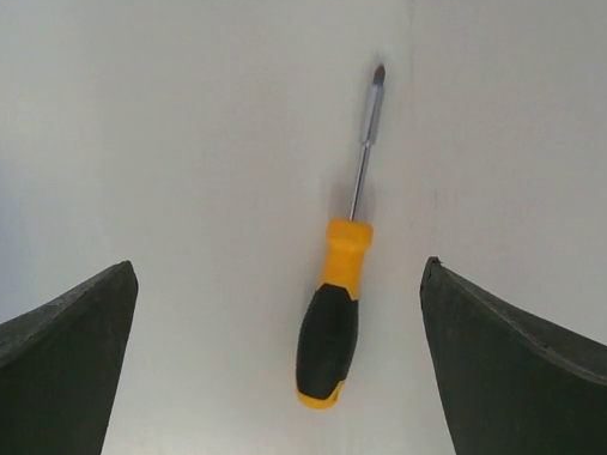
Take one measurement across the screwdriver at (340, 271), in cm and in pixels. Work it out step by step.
True size ≈ 19.4 cm
Endpoints: (314, 407), (382, 65)
Size in pixels = √((382 - 314)² + (407 - 65)²) = 349 px
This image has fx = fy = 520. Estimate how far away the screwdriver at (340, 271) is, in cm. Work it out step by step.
Distance from the camera = focal length · true size / size in pixels = 520 · 19.4 / 349 = 28.9 cm
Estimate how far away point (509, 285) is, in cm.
30.0
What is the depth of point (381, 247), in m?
0.304
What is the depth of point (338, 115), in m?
0.299
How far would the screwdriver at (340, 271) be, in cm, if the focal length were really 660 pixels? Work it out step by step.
Distance from the camera = focal length · true size / size in pixels = 660 · 19.4 / 349 = 36.7 cm
